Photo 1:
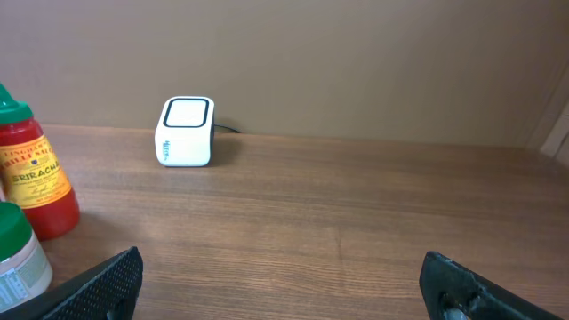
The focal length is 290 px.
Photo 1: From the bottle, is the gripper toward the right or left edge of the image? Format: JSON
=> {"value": "right"}
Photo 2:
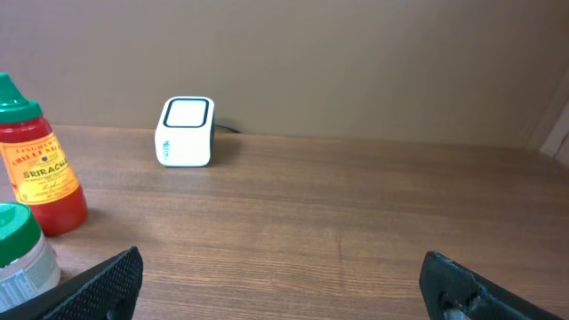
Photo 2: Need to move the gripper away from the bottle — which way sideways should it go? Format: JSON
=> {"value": "right"}
